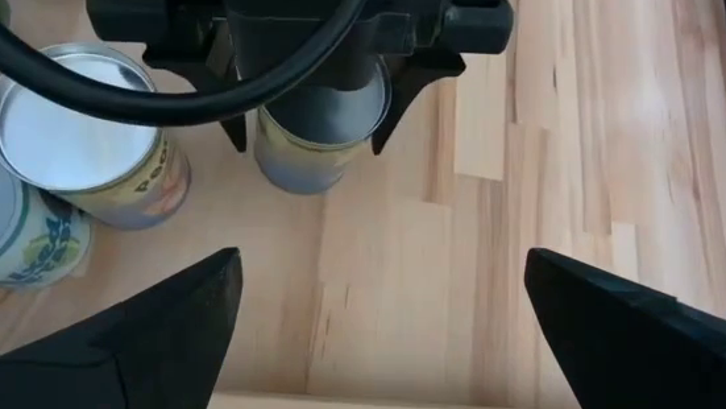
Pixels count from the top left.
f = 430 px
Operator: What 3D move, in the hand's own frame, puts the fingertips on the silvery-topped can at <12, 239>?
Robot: 153 millimetres to the left, 26 millimetres down, 63 millimetres forward
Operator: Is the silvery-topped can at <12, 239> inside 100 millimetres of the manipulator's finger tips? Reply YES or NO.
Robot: NO
